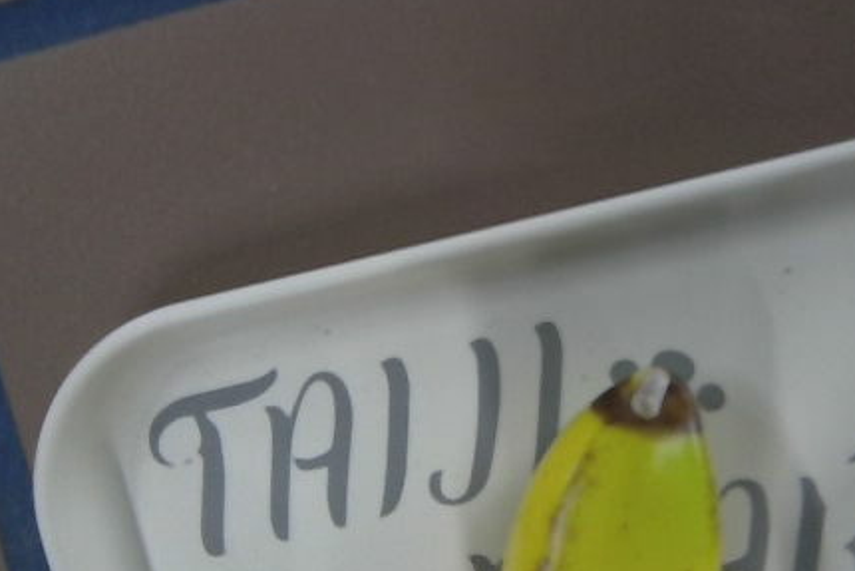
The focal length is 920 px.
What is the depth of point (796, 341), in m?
0.162
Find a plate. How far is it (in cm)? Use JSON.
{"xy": [285, 468], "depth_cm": 17.0}
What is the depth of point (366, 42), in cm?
16.3
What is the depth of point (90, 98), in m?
0.168
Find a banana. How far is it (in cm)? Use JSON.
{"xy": [611, 564], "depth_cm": 14.0}
